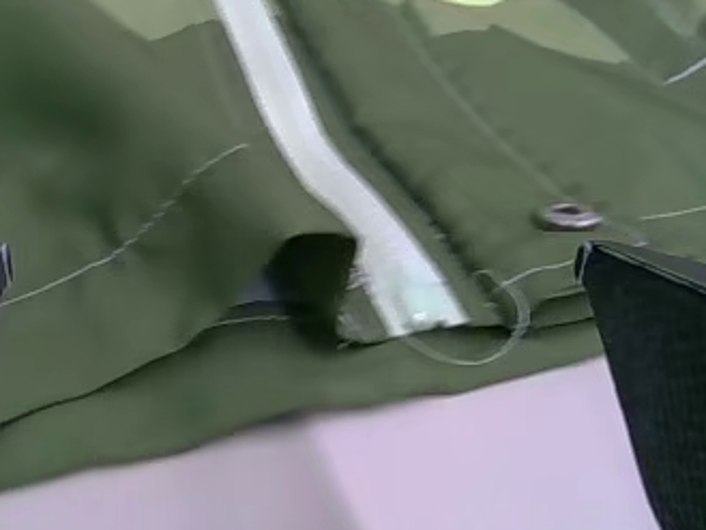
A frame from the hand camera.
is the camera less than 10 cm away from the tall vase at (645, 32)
Not in the image.

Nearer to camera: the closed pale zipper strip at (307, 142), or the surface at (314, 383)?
The surface at (314, 383).

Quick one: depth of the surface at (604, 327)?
10.5 cm.

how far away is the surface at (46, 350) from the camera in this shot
14.5 cm.

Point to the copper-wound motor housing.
No copper-wound motor housing visible.

